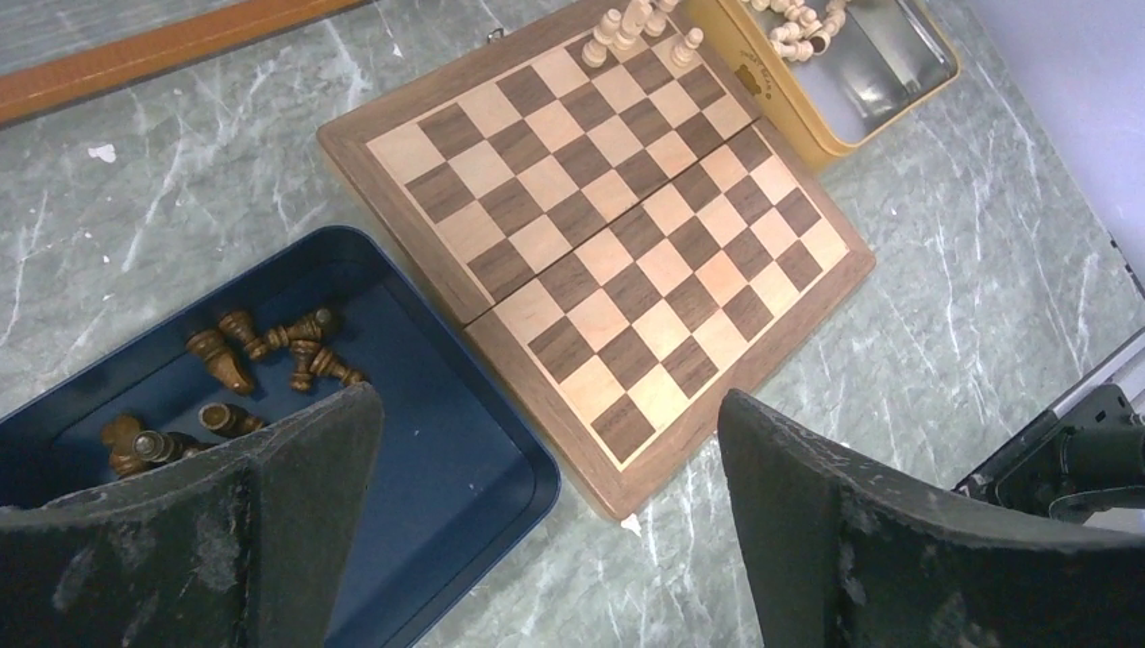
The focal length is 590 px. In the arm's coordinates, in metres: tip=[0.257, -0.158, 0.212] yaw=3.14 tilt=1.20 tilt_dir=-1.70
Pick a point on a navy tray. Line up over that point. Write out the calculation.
Navy tray: at (466, 478)
Going straight down, the gripper lands at: (449, 454)
Error right in the picture ≈ 0.010 m
Error up in the picture ≈ -0.013 m
Picture right, in the arm's axes = (cos(yaw), sin(yaw)) = (cos(3.14), sin(3.14)) = (-1.000, 0.002)
Picture up, in the arm's axes = (-sin(yaw), cos(yaw)) = (-0.002, -1.000)
Move = error right × picture right + error up × picture up = 0.010 × (-1.000, 0.002) + (-0.013) × (-0.002, -1.000) = (-0.010, 0.013) m
New position = tip + move = (0.257, -0.158) + (-0.010, 0.013) = (0.247, -0.145) m
Length of the move = √((-0.010)² + 0.013²) = 0.016 m
Lined up before the move (within 0.02 m)? 0.016 < 0.02, so yes
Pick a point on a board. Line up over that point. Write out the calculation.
Board: at (625, 239)
Going straight down, the gripper lands at: (449, 454)
Error right in the picture ≈ 0.100 m
Error up in the picture ≈ 0.139 m
Picture right, in the arm's axes = (cos(yaw), sin(yaw)) = (cos(3.14), sin(3.14)) = (-1.000, 0.002)
Picture up, in the arm's axes = (-sin(yaw), cos(yaw)) = (-0.002, -1.000)
Move = error right × picture right + error up × picture up = 0.100 × (-1.000, 0.002) + 0.139 × (-0.002, -1.000) = (-0.100, -0.139) m
New position = tip + move = (0.257, -0.158) + (-0.100, -0.139) = (0.157, -0.297) m
Length of the move = √((-0.100)² + (-0.139)²) = 0.171 m
Lined up before the move (within 0.02 m)? 0.171 ≥ 0.02, so no
